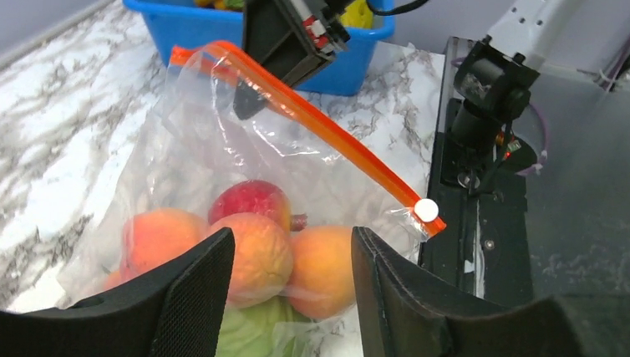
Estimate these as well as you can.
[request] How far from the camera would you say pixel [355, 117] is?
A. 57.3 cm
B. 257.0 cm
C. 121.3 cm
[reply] A
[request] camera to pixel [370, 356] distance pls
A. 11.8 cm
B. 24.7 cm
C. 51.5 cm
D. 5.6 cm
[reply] A
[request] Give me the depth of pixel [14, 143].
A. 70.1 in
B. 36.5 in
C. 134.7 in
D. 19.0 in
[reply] D
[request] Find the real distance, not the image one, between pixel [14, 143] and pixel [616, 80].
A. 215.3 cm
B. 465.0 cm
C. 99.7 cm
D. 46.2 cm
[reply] C
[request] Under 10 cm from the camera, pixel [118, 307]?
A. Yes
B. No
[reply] A
